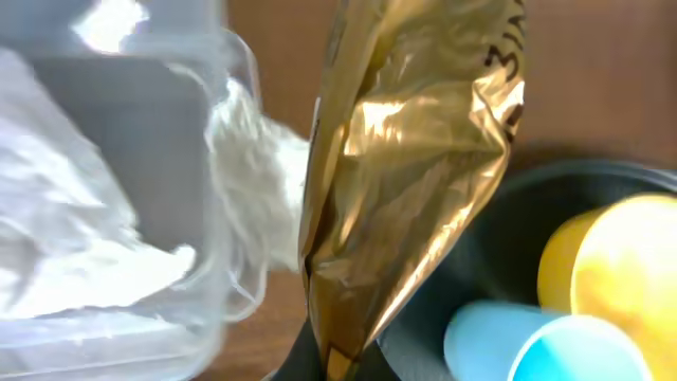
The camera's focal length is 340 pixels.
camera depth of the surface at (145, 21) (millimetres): 219
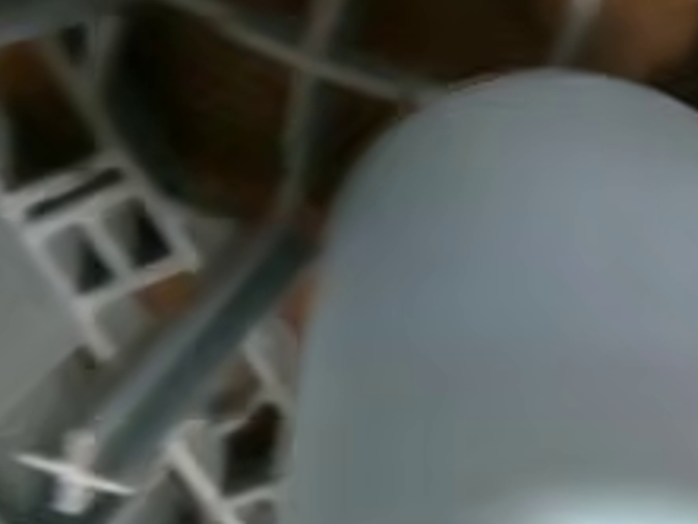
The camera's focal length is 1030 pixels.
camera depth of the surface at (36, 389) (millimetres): 204
